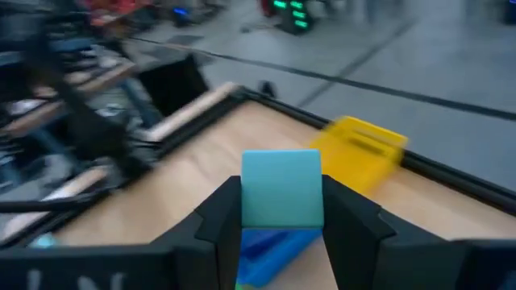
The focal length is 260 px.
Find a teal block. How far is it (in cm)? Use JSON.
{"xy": [282, 176], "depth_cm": 9.7}
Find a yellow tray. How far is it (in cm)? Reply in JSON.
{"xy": [360, 147], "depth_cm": 45.3}
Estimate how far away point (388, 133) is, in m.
0.397
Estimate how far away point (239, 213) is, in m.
0.089
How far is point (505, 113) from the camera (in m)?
1.444
